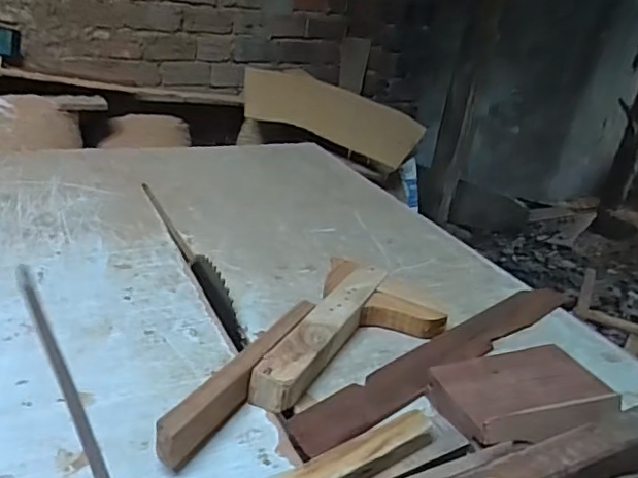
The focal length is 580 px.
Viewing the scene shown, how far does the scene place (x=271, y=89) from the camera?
2005 millimetres

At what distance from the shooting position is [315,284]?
0.763 meters

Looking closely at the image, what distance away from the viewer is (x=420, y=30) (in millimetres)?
2414

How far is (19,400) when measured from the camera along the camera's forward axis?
51.7 centimetres

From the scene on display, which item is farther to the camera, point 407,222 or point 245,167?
point 245,167

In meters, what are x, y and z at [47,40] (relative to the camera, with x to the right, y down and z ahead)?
(-0.865, -0.633, 1.836)

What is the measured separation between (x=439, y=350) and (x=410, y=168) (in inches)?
59.21

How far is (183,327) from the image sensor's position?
0.648 metres

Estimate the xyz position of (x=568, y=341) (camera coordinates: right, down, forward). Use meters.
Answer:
(0.306, 0.126, 0.712)

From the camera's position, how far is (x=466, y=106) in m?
2.825

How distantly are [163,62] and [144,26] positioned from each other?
138 mm

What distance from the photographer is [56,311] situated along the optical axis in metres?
0.641

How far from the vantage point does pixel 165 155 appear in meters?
1.184

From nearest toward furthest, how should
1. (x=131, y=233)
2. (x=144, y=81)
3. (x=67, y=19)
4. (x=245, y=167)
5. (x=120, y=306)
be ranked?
(x=120, y=306) < (x=131, y=233) < (x=245, y=167) < (x=67, y=19) < (x=144, y=81)

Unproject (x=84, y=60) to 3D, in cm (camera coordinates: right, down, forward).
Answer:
(-78.7, -59.9, 192.8)

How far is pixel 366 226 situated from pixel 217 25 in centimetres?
149.7

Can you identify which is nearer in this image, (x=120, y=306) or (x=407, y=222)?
(x=120, y=306)

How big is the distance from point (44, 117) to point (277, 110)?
74.7 cm

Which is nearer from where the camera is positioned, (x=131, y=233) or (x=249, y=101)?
(x=131, y=233)

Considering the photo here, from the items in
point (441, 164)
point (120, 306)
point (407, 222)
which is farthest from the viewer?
point (441, 164)

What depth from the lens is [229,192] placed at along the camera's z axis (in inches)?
41.67

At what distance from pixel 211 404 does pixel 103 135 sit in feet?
5.015

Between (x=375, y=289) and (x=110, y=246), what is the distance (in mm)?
372
